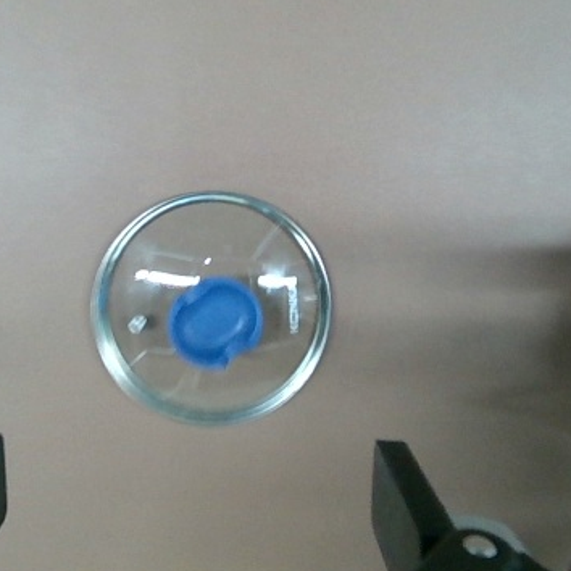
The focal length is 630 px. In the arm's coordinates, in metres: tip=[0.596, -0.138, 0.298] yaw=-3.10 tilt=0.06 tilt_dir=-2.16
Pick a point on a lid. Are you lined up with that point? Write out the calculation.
Lid: at (212, 297)
Where the gripper would land: (201, 321)
Gap right in the image ≈ 0.007 m
Gap up in the image ≈ 0.015 m
Image right, in the arm's axes = (cos(yaw), sin(yaw)) = (cos(-3.10), sin(-3.10)) = (-0.999, -0.042)
Image up, in the arm's axes = (-sin(yaw), cos(yaw)) = (0.042, -0.999)
Move = gap right × image right + gap up × image up = 0.007 × (-0.999, -0.042) + 0.015 × (0.042, -0.999) = (-0.006, -0.015) m
New position = tip + move = (0.596, -0.138) + (-0.006, -0.015) = (0.590, -0.153) m
Length of the move = √((-0.006)² + (-0.015)²) = 0.016 m
Lined up (within 0.02 m)? 0.016 < 0.02, so yes
